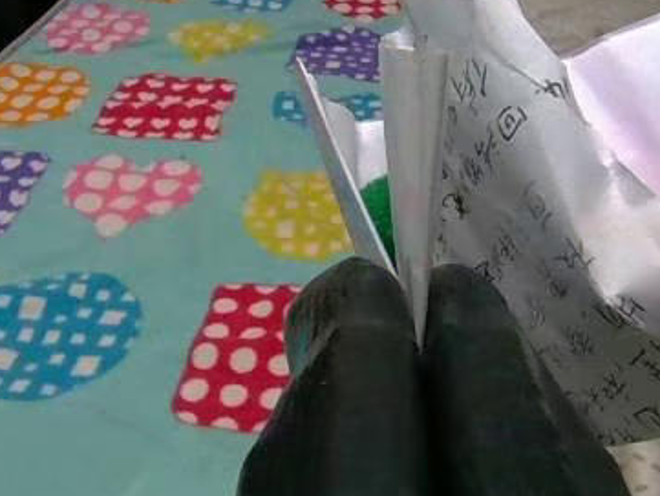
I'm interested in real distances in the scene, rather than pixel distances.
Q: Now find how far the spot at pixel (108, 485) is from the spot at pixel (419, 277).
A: 0.416 m.
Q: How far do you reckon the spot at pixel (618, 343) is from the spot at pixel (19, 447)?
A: 0.454 m.
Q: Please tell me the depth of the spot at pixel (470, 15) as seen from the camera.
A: 0.101 m.
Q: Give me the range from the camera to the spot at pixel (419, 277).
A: 0.086 m.
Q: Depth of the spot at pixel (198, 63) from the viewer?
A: 0.876 m.
